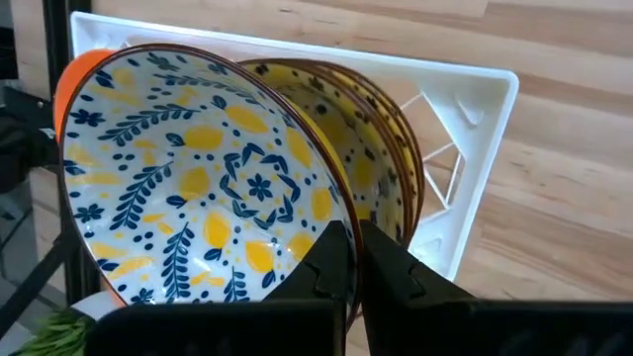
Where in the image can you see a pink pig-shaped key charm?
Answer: not in this picture
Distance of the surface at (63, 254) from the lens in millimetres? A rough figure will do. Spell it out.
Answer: five hundred seventy-seven millimetres
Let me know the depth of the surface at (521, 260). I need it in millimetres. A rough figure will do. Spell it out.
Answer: three hundred thirty-four millimetres
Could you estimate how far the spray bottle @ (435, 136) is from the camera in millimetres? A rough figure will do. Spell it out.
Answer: no spray bottle visible
